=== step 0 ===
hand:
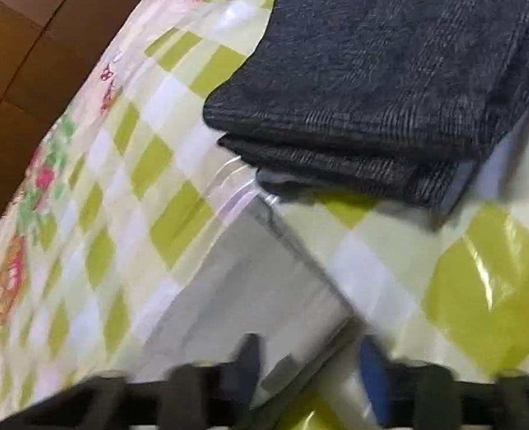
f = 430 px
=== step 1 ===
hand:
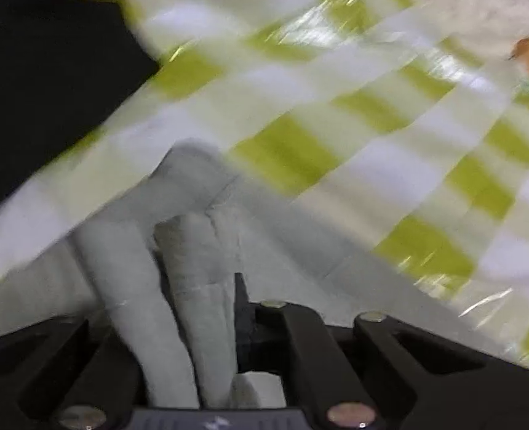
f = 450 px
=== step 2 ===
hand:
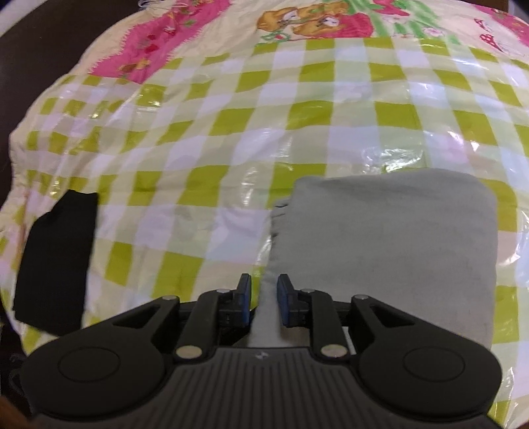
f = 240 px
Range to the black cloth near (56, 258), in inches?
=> about 12.2 inches
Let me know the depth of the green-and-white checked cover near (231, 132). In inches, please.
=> about 12.5 inches
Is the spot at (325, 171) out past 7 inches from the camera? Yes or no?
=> yes
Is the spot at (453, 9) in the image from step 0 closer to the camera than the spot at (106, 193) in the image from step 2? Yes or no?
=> yes
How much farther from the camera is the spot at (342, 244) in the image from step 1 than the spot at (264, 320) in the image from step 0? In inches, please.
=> 2.2 inches
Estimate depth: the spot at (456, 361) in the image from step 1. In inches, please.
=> about 3.0 inches
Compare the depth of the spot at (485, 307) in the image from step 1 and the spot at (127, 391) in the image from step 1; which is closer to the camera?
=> the spot at (127, 391) in the image from step 1
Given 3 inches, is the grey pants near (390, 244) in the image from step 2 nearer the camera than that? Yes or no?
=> no
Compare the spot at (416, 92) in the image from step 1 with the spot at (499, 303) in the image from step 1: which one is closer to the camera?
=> the spot at (499, 303) in the image from step 1
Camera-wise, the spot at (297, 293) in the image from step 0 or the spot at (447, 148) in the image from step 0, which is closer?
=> the spot at (447, 148) in the image from step 0
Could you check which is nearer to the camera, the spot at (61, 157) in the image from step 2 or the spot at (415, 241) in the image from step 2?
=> the spot at (415, 241) in the image from step 2
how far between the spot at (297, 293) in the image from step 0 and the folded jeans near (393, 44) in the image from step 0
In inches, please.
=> about 5.3 inches
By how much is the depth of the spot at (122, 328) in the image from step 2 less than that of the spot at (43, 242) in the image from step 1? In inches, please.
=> 6.5 inches
